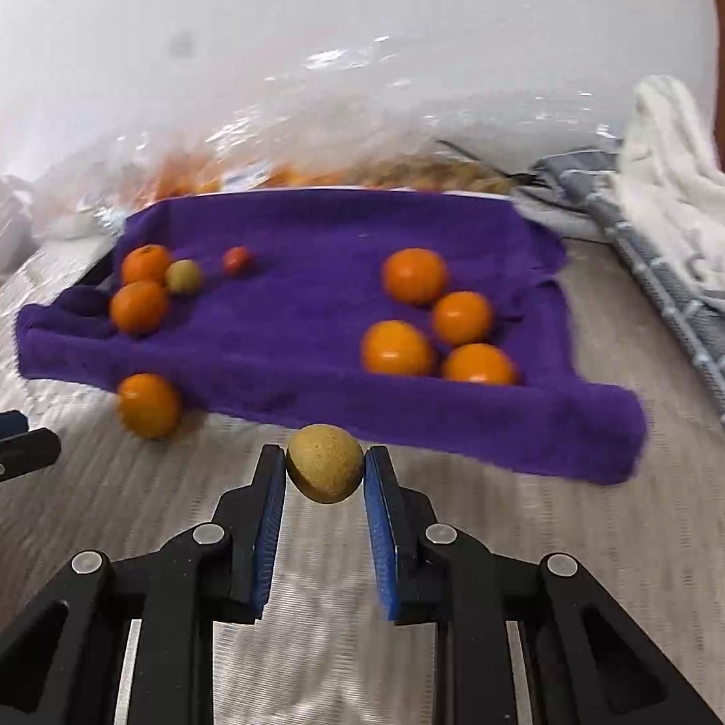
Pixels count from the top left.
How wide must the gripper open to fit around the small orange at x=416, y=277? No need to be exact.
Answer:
41 millimetres
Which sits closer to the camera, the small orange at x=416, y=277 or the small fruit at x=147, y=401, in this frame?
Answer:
The small fruit
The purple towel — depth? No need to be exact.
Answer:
239 millimetres
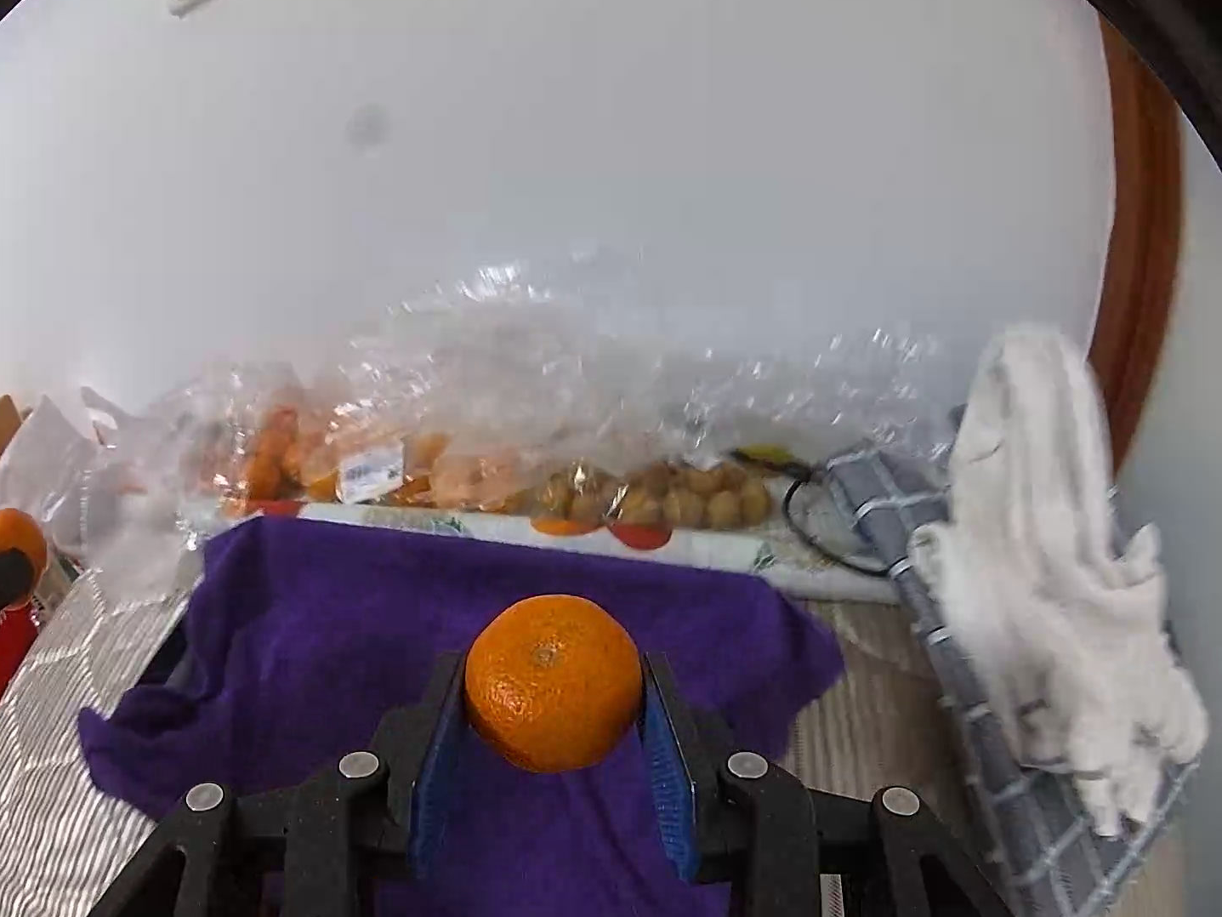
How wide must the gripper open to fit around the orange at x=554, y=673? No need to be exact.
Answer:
37 millimetres
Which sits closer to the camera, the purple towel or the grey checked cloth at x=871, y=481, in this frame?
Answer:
The purple towel
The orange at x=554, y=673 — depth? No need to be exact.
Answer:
100 millimetres
